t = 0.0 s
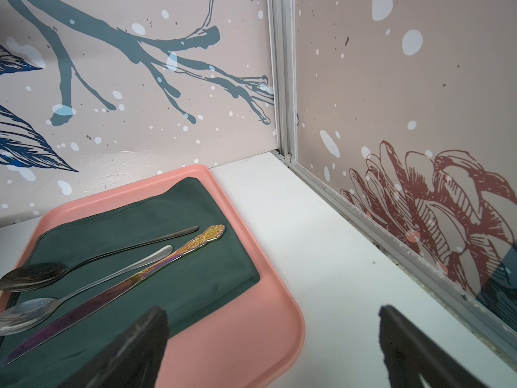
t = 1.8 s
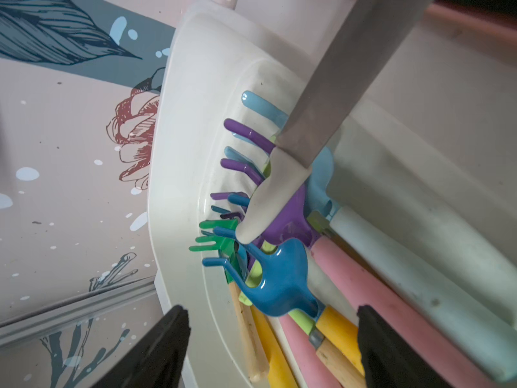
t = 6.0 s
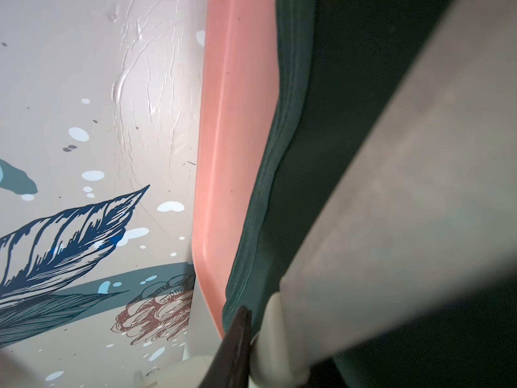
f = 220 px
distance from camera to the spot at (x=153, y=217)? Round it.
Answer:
Approx. 27 cm
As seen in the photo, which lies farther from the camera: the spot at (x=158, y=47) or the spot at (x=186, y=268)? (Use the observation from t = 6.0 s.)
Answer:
The spot at (x=186, y=268)
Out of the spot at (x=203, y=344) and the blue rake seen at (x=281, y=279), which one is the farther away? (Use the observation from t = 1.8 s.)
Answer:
The spot at (x=203, y=344)
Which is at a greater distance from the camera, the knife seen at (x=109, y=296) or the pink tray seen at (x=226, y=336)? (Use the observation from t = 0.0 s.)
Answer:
The knife
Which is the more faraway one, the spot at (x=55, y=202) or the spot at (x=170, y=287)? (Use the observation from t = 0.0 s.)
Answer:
The spot at (x=55, y=202)
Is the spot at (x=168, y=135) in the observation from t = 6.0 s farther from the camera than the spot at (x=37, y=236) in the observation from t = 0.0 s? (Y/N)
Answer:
N
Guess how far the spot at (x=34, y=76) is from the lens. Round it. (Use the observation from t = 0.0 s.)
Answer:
Approx. 37 cm
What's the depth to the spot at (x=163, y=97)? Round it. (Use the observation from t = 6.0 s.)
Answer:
Approx. 19 cm
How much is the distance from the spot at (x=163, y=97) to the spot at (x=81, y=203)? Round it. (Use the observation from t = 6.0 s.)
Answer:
Approx. 13 cm
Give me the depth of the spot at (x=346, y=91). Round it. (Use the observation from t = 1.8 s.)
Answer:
Approx. 8 cm
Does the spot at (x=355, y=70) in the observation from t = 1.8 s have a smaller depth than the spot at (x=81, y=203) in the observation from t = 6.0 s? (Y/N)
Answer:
Y
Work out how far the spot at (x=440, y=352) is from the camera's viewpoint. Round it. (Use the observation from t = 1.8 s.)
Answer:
Approx. 11 cm
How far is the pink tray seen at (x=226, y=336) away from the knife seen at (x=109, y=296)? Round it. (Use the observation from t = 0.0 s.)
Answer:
Approx. 14 cm
